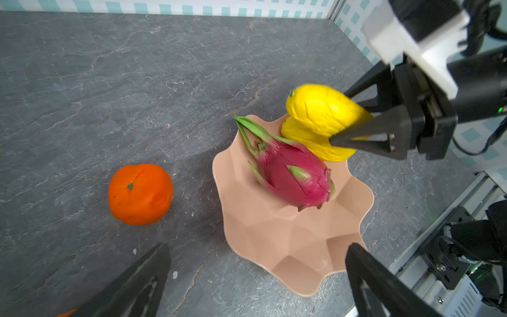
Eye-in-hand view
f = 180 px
- Exercise: find the lateral displacement from the fingertips to the dragon fruit at (296, 176). No need to be exact. Use a full sentence.
- The left/right gap between the gripper fingers and the dragon fruit at (296, 176) measures 59 millimetres right.
- What is the current distance between the fingertips and the fruit bowl at (274, 241)? No need to be exact. Use a full sentence.
- Measured at the fingertips, my distance to the fruit bowl at (274, 241) is 178 millimetres.
- Going 200 millimetres along the direction the fingers point: short of the dragon fruit at (296, 176) still? True or false?
- false
